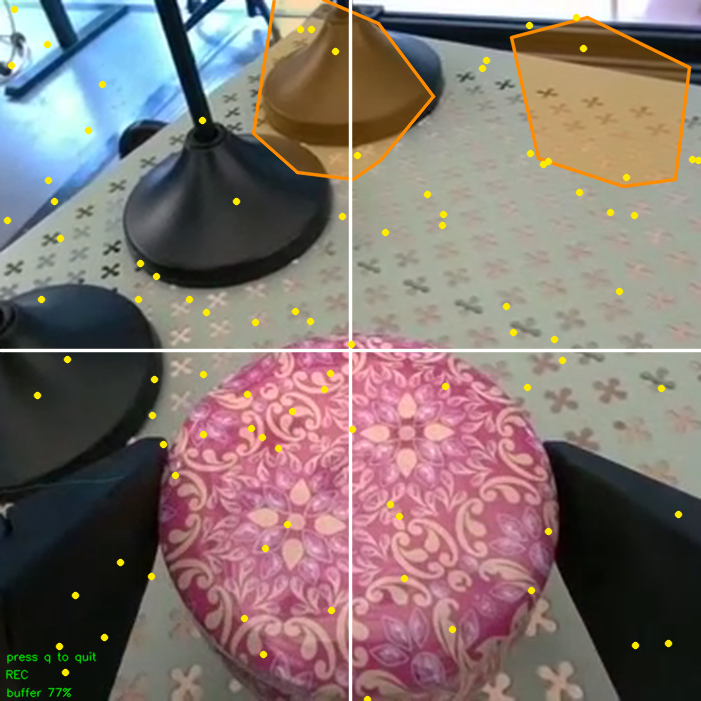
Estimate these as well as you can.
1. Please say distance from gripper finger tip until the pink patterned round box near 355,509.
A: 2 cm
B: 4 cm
A: 2 cm
